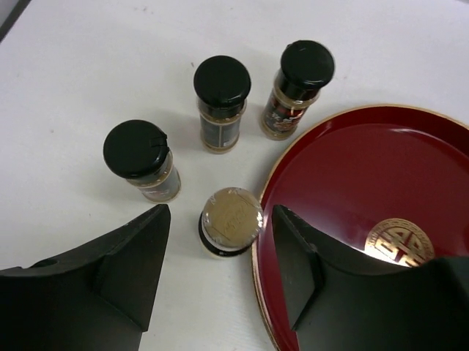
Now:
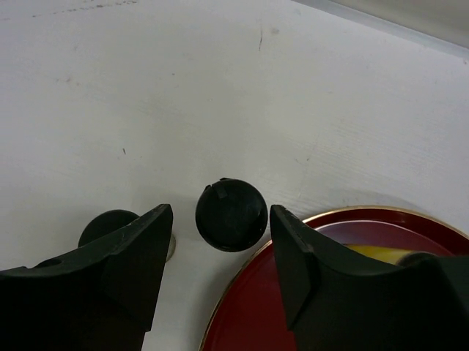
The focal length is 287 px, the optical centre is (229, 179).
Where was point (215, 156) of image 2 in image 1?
[267, 71]
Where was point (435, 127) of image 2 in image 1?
[450, 58]
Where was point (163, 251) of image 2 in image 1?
on the gripper
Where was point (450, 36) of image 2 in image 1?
out of view
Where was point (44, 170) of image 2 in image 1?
[125, 76]
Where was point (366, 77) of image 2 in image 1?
[390, 17]
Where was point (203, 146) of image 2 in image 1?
[257, 64]
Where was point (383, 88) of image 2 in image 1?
[405, 27]
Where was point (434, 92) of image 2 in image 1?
[448, 30]
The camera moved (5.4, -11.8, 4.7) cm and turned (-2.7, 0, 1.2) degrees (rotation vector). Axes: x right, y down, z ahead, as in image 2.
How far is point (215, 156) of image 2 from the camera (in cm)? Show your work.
Match in image 1: (267, 71)
Lens distortion: small
Without the rotation = (267, 71) rotated by (2.7, 0, -1.2) degrees = (265, 54)
Shift in y = 54 - 156 = -102 px
Pixels from centre = 54 - 179 = -125 px
Depth = (focal length * move down - pixels from centre * move ahead) / shift = (287 * (-11.8) - (-125) * 4.7) / (-102) = (-3386.6 - (-587.5)) / (-102) = -2799.1 / (-102) = 27.4 cm
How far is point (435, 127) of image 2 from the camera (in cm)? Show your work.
Match in image 1: (450, 58)
Lens distortion: small
Without the rotation = (450, 58) rotated by (2.7, 0, -1.2) degrees = (452, 37)
Shift in y = 37 - 127 = -90 px
Pixels from centre = 37 - 179 = -142 px
Depth = (focal length * move down - pixels from centre * move ahead) / shift = (287 * (-11.8) - (-142) * 4.7) / (-90) = (-3386.6 - (-667.4)) / (-90) = -2719.2 / (-90) = 30.2 cm
